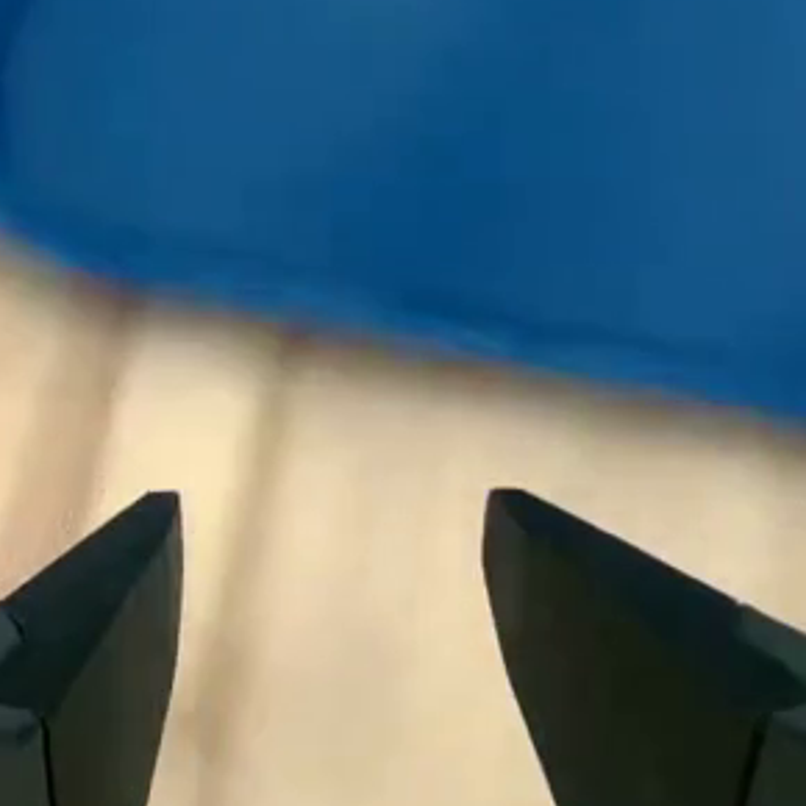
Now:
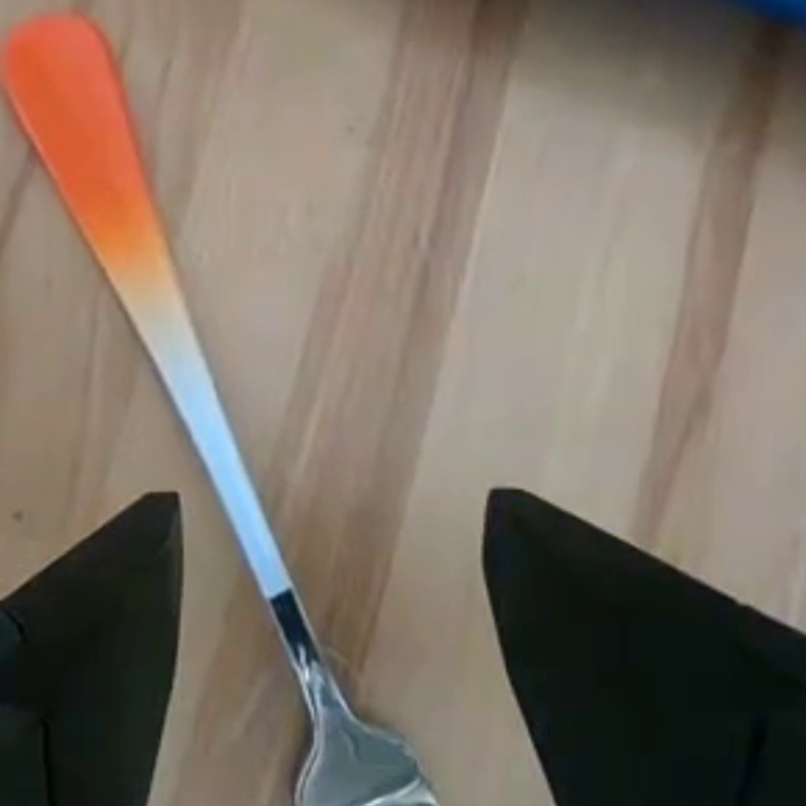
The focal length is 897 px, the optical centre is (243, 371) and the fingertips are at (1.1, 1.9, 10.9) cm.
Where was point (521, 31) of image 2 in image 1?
[141, 340]
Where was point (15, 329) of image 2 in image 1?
out of view
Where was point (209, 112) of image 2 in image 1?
out of view
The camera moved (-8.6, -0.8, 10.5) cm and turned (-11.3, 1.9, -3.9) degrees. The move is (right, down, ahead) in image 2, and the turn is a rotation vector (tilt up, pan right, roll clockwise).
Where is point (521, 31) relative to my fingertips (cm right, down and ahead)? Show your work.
In image 1: (141, 340)
Lens distortion: small
Corrected for the turn = (141, 340) rotated by (11.3, -1.9, 3.9) degrees = (116, 151)
Shift in x = 116 − 521 = -405 px
Pixels from centre = 116 − 243 = -127 px
Depth = (focal length × move right − pixels from centre × move ahead) ÷ shift = (897 × (-8.6) − (-127) × 10.5) ÷ (-405) = (-7714.2 − (-1333.5)) ÷ (-405) = -6380.7 ÷ (-405) = 15.8 cm
Right of the camera = (x − centre x) × depth ÷ focal length = (521 − 243) × 15.8 ÷ 897 = 4.9 cm
Down from the camera = (y − centre y) × depth ÷ focal length = (31 − 371) × 15.8 ÷ 897 = -6.0 cm
From the fingertips = (right, down, depth) − fingertips = (4.9, -6.0, 15.8) − (1.1, 1.9, 10.9) = (3.8, -7.9, 4.9) cm
Between the fingers? no
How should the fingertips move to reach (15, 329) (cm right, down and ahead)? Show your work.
In image 1: out of view, so can't triangulate
Depth by eye ≈ 14.0 cm
Right of the camera = (x − centre x) × depth ÷ focal length = (15 − 243) × 14.0 ÷ 897 = -3.6 cm
Down from the camera = (y − centre y) × depth ÷ focal length = (329 − 371) × 14.0 ÷ 897 = -0.7 cm
From the fingertips = (right, down, depth) − fingertips = (-3.6, -0.7, 14.0) − (1.1, 1.9, 10.9) = (-4.7, -2.6, 3.1) cm
Between the fingers? no
